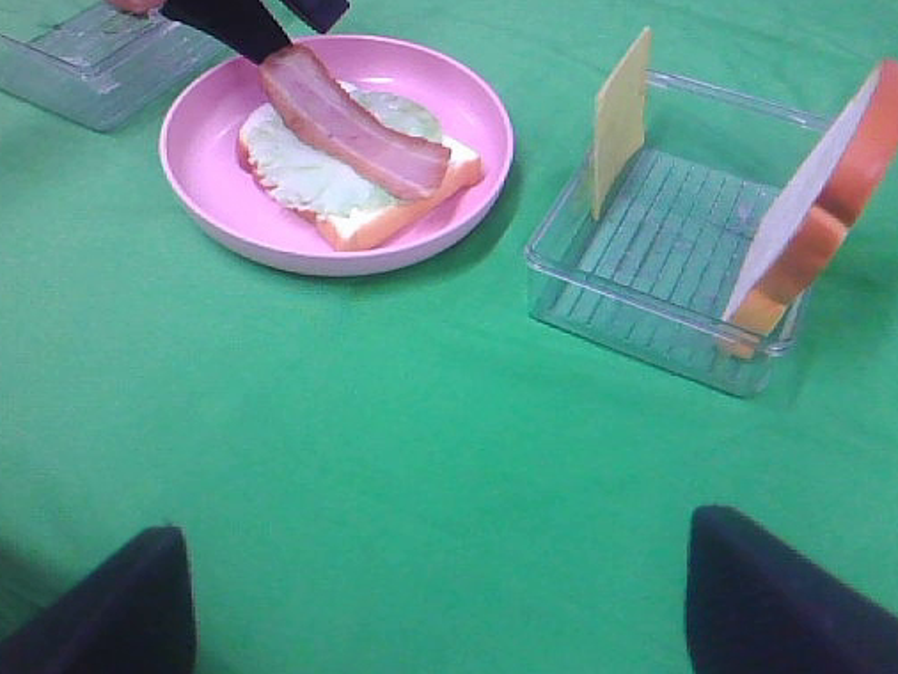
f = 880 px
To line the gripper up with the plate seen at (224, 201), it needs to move 4.3 inches left.
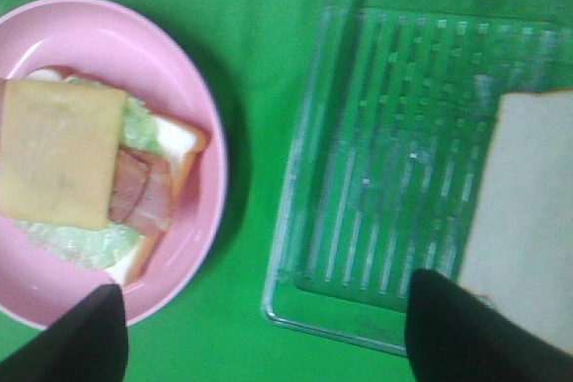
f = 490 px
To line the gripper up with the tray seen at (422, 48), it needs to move 3.8 inches right.
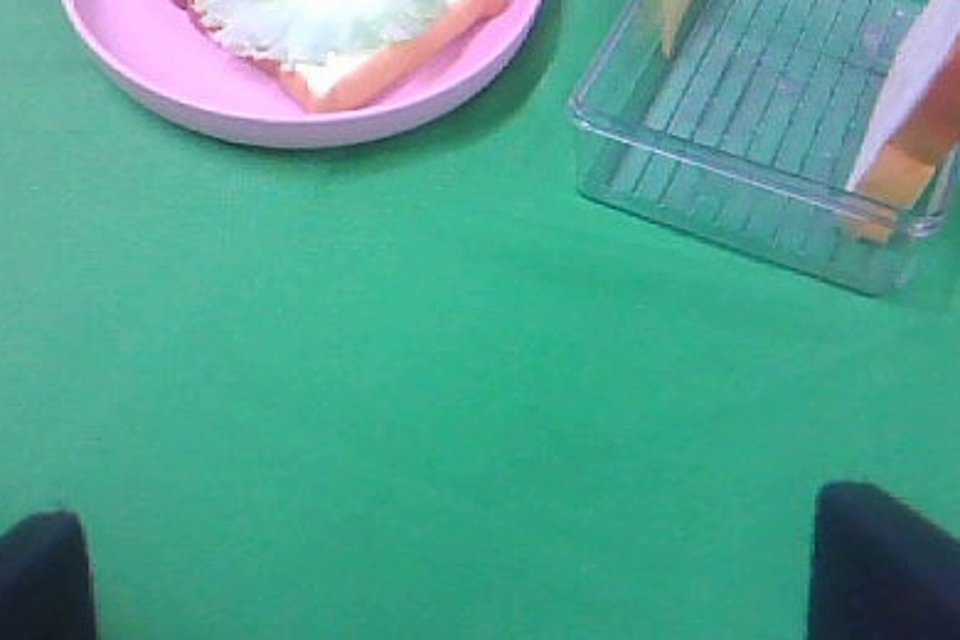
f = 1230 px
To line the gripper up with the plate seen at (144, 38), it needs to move 4.5 inches left.
